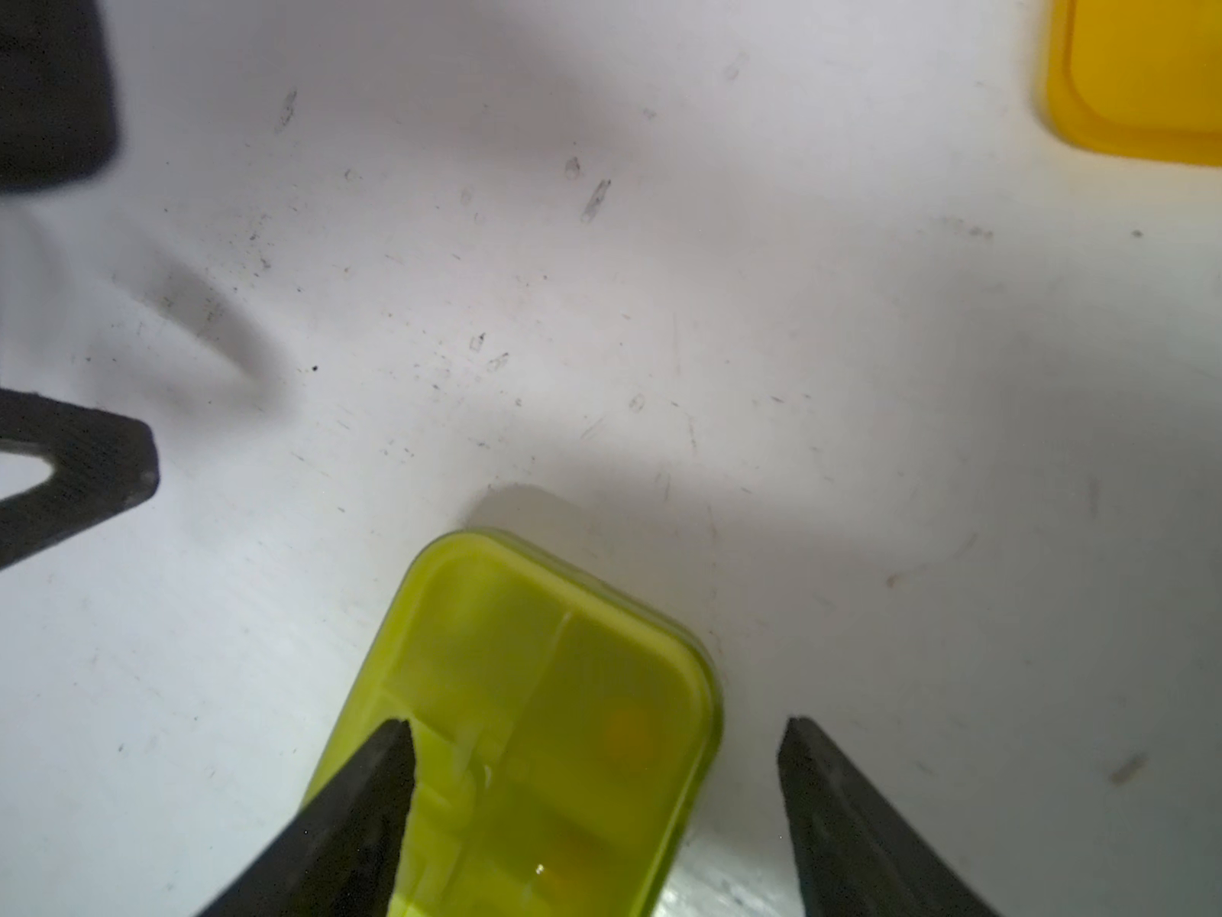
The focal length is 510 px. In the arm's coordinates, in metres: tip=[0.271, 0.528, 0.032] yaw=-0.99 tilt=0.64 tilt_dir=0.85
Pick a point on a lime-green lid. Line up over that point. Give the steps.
Lime-green lid: pixel (555, 695)
Going straight down, the gripper lands at: (607, 738)
Offset right in the image ≈ -0.011 m
Offset up in the image ≈ 0.007 m
Image right, in the arm's axes = (cos(yaw), sin(yaw)) = (cos(-0.99), sin(-0.99)) = (0.549, -0.836)
Image up, in the arm's axes = (-sin(yaw), cos(yaw)) = (0.836, 0.549)
Move = offset right × image right + offset up × image up = -0.011 × (0.549, -0.836) + 0.007 × (0.836, 0.549) = (0.000, 0.013) m
New position = tip + move = (0.271, 0.528) + (0.000, 0.013) = (0.271, 0.541) m
Distance to move = √(0.000² + 0.013²) = 0.013 m
Lined up before moving (within 0.02 m)? 0.013 < 0.02, so yes
